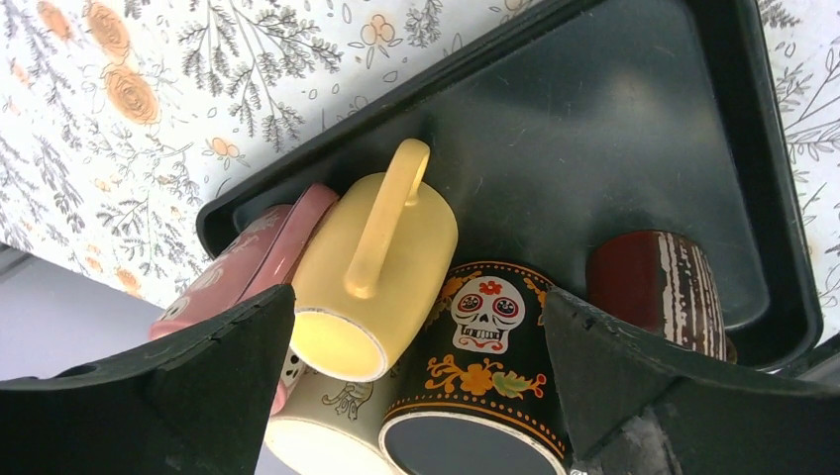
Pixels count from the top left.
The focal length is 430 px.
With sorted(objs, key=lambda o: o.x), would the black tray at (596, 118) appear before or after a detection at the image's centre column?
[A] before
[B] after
[B]

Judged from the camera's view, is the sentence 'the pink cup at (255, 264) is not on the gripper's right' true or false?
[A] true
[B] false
[A]

